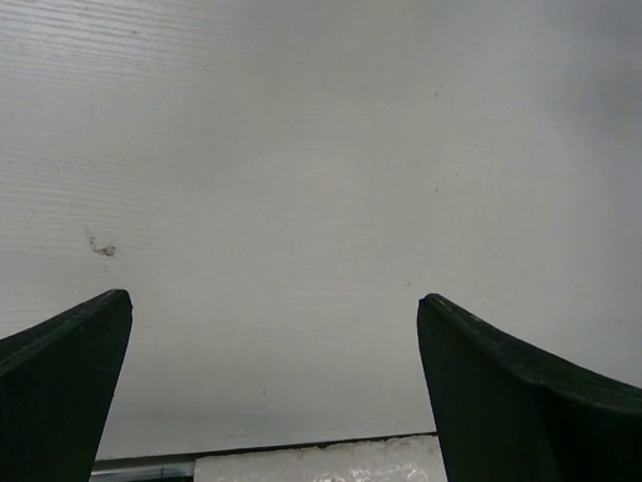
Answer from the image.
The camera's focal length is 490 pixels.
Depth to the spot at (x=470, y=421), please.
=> 10.7 centimetres
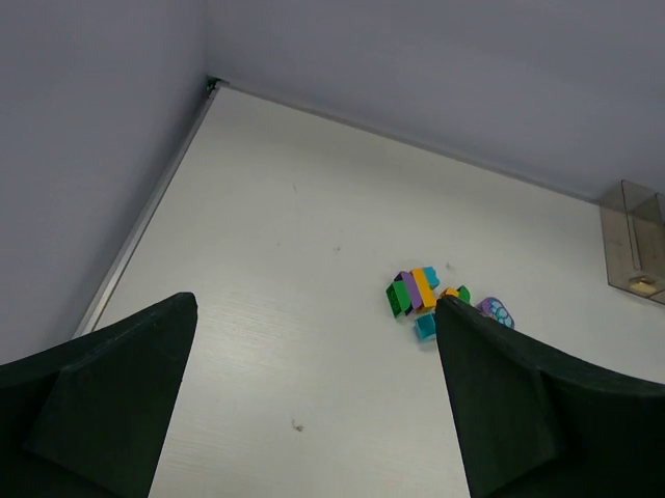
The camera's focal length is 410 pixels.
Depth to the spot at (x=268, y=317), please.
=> 57.4 centimetres
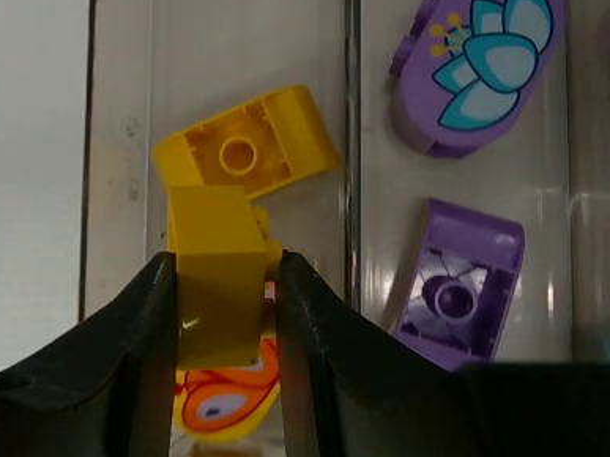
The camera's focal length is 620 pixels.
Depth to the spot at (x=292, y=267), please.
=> 13.1 centimetres
